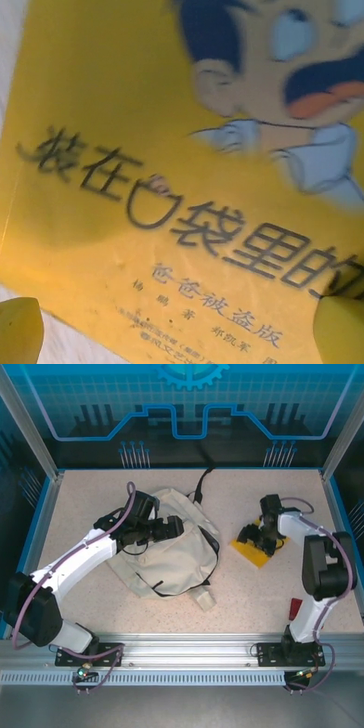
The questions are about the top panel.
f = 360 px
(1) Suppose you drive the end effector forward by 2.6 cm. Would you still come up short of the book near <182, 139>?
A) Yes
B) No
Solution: B
